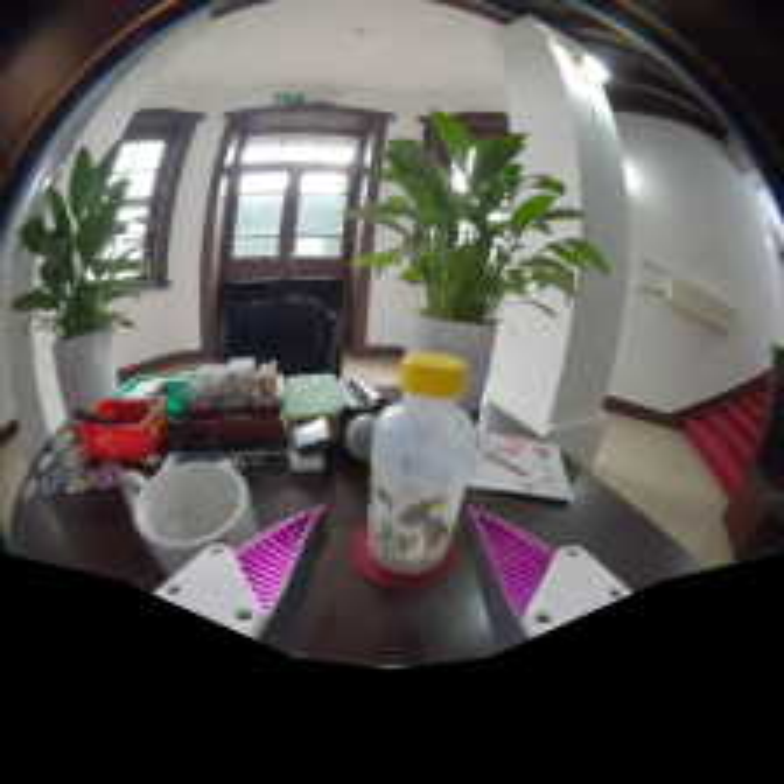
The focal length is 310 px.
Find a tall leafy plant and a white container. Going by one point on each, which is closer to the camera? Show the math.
Tall leafy plant: at (467, 250), depth ≈ 38.6 cm
White container: at (421, 453), depth ≈ 17.7 cm
Depths: 17.7 < 38.6
Closer to the camera: white container
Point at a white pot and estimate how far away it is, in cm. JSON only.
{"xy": [474, 344], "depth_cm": 46.4}
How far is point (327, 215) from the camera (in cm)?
301.1
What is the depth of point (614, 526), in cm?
25.3
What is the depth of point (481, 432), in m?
0.46
